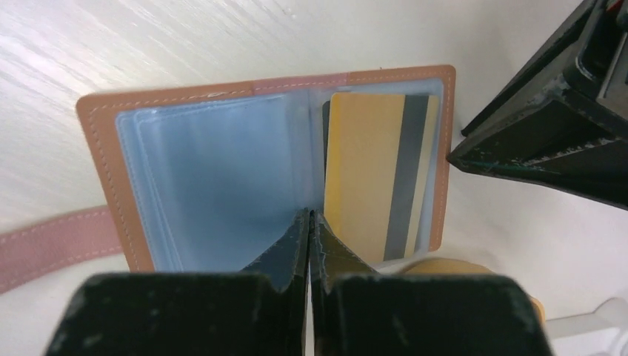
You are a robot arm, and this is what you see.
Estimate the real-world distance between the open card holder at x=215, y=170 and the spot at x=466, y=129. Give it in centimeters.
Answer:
About 13.1 centimeters apart.
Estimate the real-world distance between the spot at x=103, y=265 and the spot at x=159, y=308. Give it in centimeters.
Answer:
About 12.2 centimeters apart.
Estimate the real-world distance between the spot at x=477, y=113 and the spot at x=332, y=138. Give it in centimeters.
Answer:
About 9.1 centimeters apart.
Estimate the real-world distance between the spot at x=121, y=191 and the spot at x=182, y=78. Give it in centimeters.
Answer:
About 4.9 centimeters apart.
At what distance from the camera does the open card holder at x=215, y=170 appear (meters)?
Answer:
That's 0.130 meters.
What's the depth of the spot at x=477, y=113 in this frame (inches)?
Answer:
About 7.0 inches.
